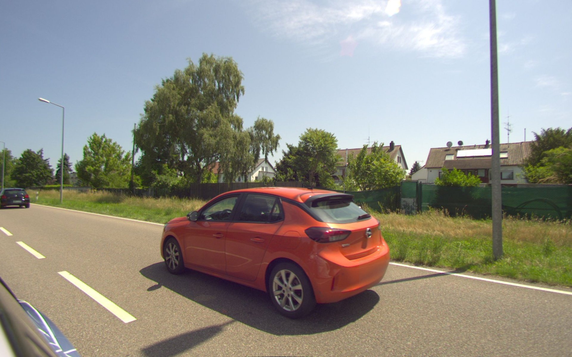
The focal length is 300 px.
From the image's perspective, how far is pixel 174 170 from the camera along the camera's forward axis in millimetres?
42719

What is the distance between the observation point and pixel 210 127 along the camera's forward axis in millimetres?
27843

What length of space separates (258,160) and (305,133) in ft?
36.5

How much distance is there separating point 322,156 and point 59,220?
1533cm

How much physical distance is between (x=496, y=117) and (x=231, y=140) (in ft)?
76.5

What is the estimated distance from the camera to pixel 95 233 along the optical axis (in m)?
9.83

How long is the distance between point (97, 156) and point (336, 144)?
47.4 meters

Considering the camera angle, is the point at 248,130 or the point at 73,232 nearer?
the point at 73,232

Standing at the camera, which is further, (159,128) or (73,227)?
(159,128)

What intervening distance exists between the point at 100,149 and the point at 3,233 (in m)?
48.8

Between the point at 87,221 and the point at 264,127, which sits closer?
the point at 87,221

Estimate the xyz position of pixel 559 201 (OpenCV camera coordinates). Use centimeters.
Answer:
(1176, 99, 1257)

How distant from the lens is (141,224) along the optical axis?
12.1m

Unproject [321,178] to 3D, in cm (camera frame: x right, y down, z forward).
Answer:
(305, 9, 2274)

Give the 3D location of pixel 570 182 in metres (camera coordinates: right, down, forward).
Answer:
(13.58, 0.25, 13.96)

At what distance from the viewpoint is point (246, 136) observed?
93.2 feet

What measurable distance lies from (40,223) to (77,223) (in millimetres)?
1661

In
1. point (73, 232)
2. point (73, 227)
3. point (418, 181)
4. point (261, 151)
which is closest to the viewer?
point (73, 232)

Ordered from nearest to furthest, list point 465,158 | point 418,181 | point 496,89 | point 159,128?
point 496,89 → point 418,181 → point 159,128 → point 465,158

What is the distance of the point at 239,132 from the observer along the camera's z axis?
31.4 m

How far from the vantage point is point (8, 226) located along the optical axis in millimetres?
11668

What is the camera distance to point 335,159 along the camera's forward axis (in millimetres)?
20959

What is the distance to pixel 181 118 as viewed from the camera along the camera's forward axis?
30.8m
